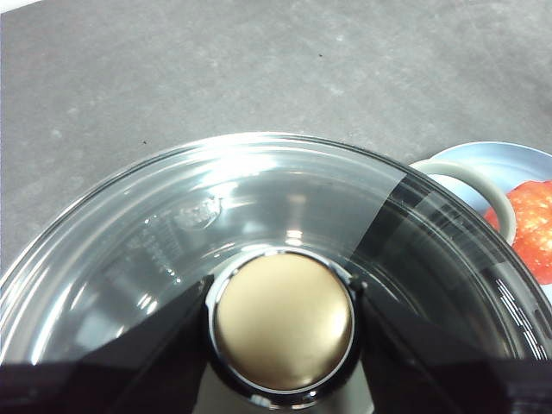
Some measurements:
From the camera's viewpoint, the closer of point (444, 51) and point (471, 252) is point (471, 252).
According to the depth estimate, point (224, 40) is 47.8cm from the camera.
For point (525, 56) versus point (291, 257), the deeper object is point (525, 56).
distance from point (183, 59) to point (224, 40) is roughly 5.9cm
